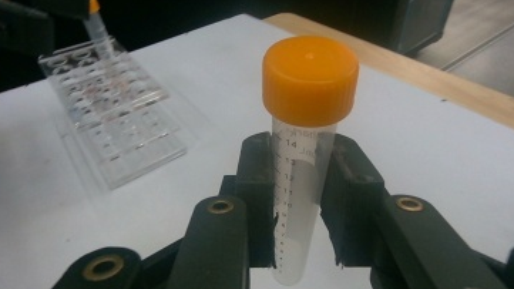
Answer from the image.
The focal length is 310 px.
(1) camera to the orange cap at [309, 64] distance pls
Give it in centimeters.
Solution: 6.1 centimeters
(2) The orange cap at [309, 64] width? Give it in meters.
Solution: 0.019 meters
